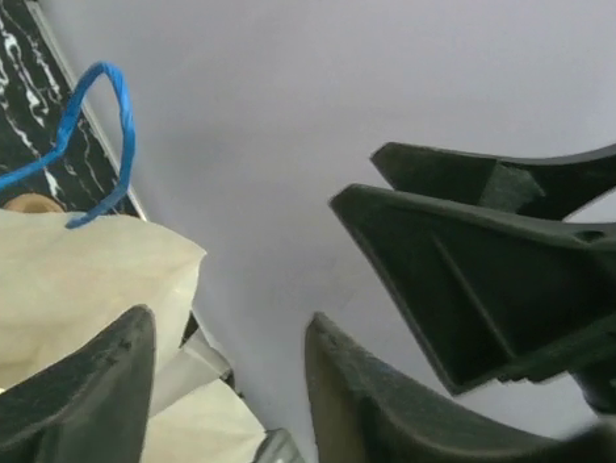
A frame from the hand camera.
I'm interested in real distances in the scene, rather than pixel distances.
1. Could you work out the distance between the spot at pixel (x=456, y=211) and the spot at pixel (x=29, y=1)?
Around 738 mm.
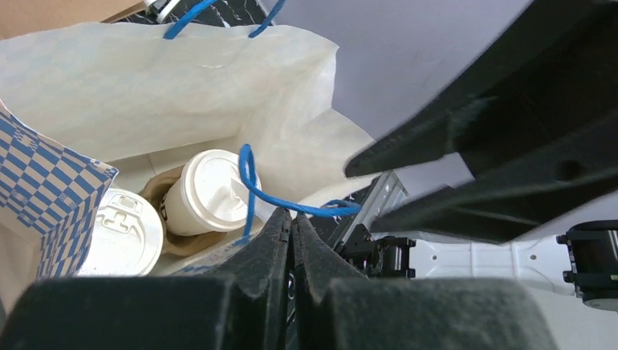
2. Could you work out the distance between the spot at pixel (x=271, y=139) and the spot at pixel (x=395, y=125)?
Around 432 mm.
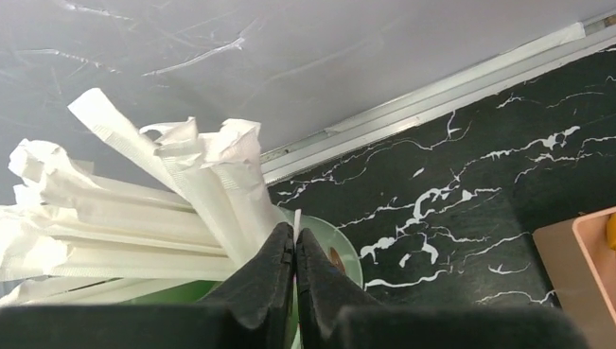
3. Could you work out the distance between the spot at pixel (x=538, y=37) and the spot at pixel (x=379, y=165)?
Around 165 mm.
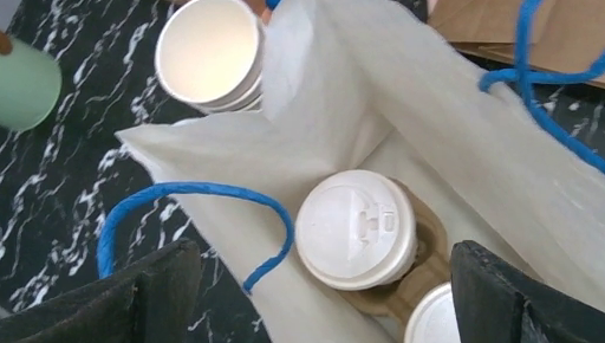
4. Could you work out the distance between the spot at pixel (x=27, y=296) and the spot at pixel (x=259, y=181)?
Around 434 mm.
